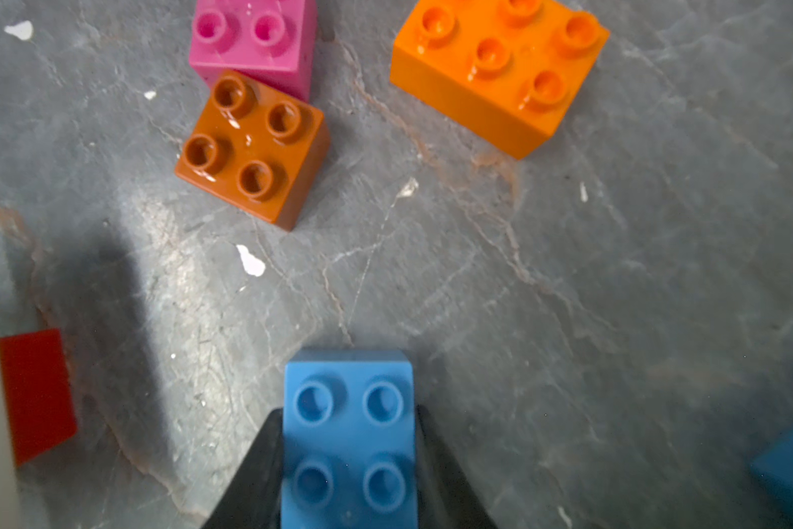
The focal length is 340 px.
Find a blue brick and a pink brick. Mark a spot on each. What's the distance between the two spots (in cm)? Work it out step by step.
Blue brick: at (350, 405), depth: about 8.1 cm
Pink brick: at (253, 26), depth: about 9.0 cm
Difference across the image: about 9.3 cm
Depth difference = 9.0 - 8.1 = 0.9 cm
Total distance = sqrt(difference across the image^2 + depth difference^2) = sqrt(9.3^2 + 0.9^2) = 9.3 cm
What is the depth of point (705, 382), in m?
0.096
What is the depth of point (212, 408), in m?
0.103
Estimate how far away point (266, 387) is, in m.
0.103
